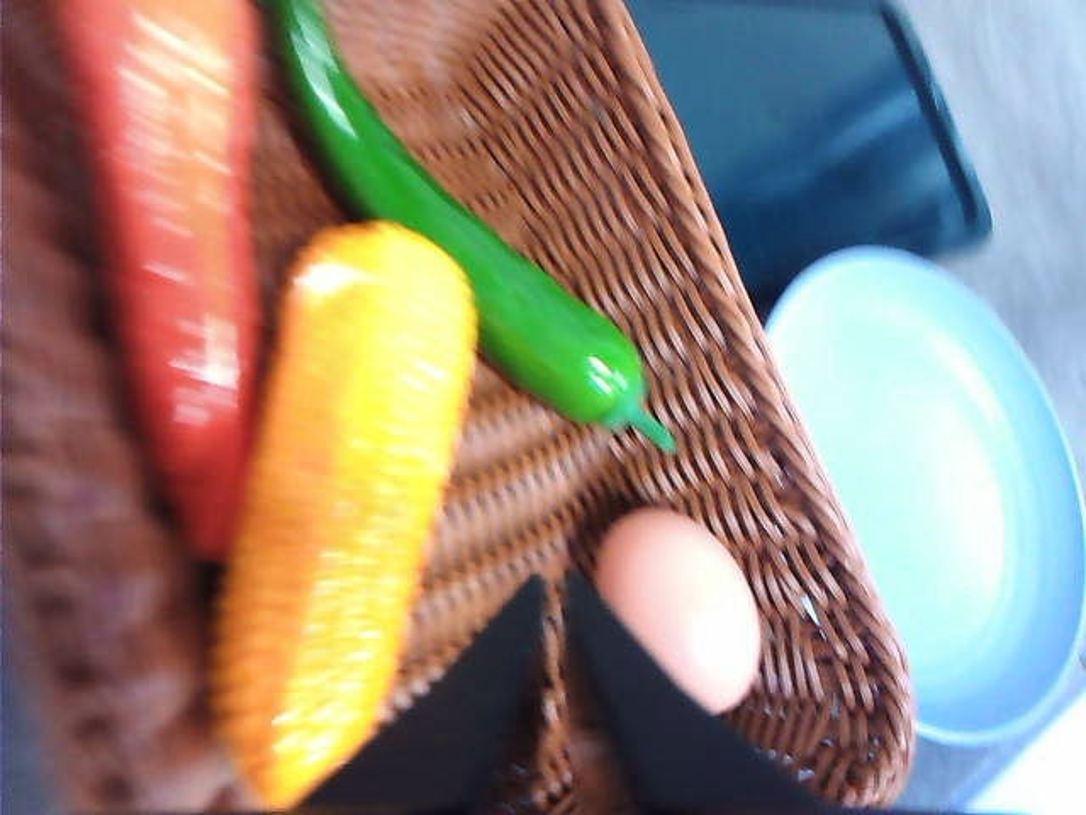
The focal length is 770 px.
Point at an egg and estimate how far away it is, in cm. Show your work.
Location: (669, 578)
Edge pixels: (619, 522), (753, 678)
Apparent span = √((753 - 619)² + (678 - 522)²) = 206 px
Actual span ≈ 5.7 cm
Distance = focal length × actual span / apparent span = 770 × 5.7 / 206 = 21.3 cm
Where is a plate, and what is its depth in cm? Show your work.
Location: (925, 408)
Edge pixels: (863, 248), (1042, 714)
Apparent span = √((1042 - 863)² + (714 - 248)²) = 499 px
Actual span ≈ 21.5 cm
Distance = focal length × actual span / apparent span = 770 × 21.5 / 499 = 33.2 cm
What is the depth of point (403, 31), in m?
0.252
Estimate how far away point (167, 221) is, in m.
0.176
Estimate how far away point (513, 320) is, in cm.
22.4
